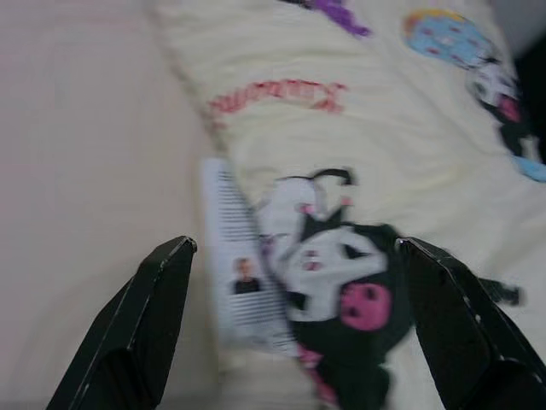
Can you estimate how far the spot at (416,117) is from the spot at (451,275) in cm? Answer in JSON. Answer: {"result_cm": 34.2}
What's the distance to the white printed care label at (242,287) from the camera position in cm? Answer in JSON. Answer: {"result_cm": 32.4}
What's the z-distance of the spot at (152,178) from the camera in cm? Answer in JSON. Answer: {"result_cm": 35.7}
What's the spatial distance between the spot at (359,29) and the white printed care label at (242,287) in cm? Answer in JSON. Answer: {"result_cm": 39.4}
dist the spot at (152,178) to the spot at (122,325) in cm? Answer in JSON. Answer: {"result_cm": 30.4}
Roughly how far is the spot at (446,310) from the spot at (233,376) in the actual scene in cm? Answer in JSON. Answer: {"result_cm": 27.3}
